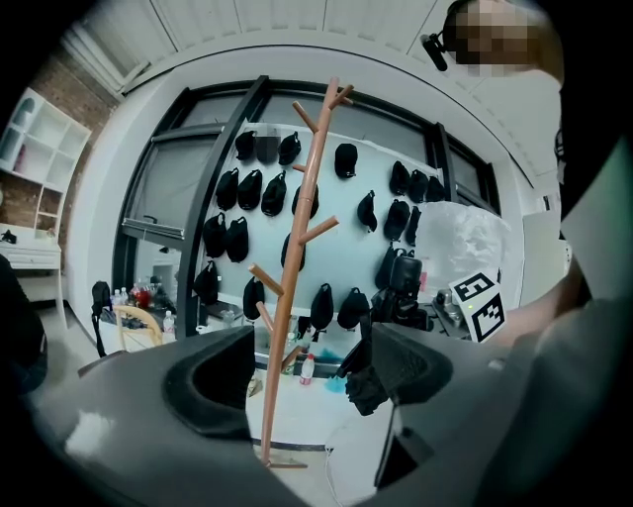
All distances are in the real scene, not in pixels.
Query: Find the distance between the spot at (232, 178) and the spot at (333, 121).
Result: 92.6 cm
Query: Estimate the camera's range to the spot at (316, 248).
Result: 87.5 cm
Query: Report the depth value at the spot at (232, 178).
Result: 77.9 cm
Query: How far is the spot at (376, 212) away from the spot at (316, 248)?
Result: 45.2 cm
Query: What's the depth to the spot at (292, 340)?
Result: 70.4 cm
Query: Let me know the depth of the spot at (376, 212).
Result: 91.1 cm
